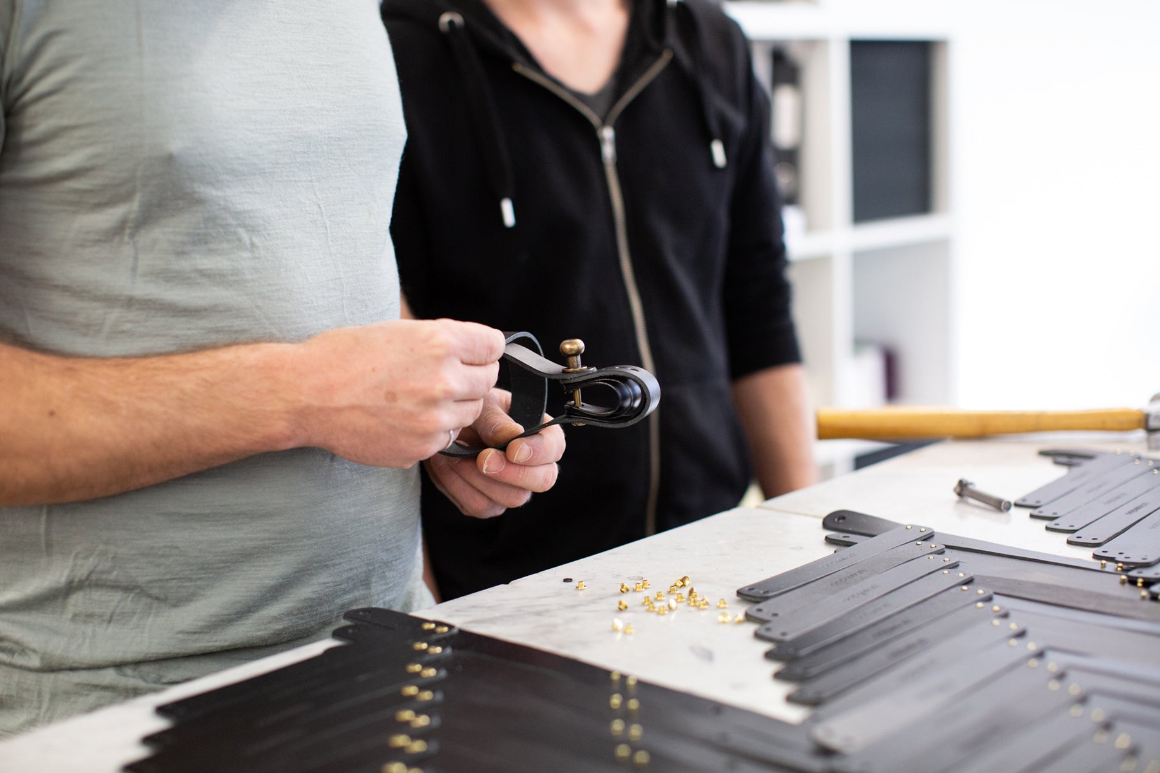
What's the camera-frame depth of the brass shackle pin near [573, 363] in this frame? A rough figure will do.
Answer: 47 in
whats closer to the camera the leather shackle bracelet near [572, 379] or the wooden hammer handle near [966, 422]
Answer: the leather shackle bracelet
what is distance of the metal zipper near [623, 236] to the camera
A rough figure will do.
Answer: 60 in
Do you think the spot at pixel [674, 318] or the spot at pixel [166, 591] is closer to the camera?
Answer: the spot at pixel [166, 591]
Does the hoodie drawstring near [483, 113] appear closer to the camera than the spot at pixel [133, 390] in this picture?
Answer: no
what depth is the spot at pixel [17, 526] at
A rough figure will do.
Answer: 43 in
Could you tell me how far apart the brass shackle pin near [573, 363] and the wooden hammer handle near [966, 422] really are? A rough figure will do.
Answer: 18 in
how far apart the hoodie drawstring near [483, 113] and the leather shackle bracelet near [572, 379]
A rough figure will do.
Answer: 15 in
